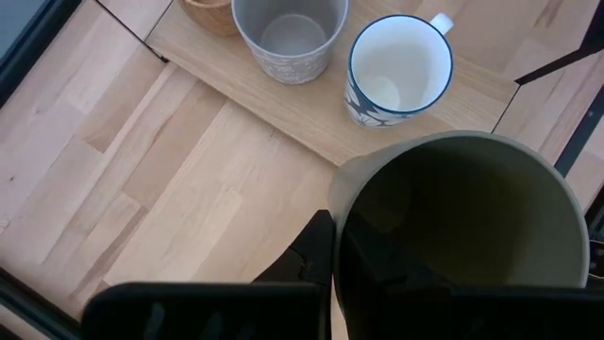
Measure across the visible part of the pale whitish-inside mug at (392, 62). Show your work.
True size ≈ 8.2 cm
Edge pixels: (350, 62), (452, 62)
Apparent size = 452 − 350 = 102 px
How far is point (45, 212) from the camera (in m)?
0.383
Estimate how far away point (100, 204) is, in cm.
38.5
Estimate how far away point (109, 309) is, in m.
0.035
